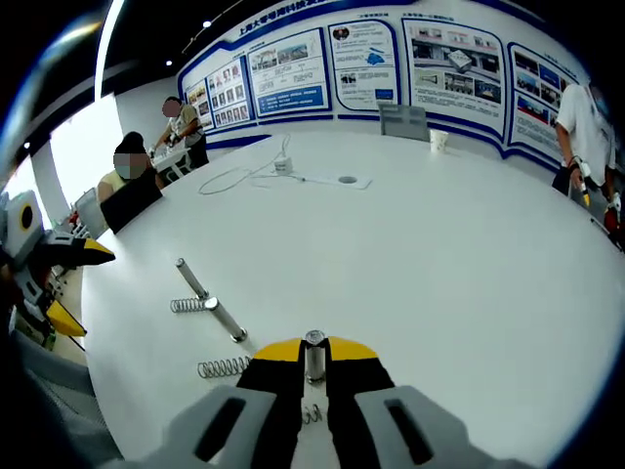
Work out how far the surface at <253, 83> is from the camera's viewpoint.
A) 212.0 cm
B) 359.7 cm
A) 212.0 cm
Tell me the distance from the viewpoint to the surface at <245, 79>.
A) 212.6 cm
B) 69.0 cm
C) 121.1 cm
A) 212.6 cm
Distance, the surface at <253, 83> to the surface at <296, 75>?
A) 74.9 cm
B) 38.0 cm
A) 74.9 cm
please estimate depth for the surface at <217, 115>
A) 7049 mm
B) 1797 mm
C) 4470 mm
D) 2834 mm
D) 2834 mm
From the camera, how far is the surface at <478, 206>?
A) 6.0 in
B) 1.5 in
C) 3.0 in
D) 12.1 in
D) 12.1 in
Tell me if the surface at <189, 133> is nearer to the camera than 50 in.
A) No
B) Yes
A) No
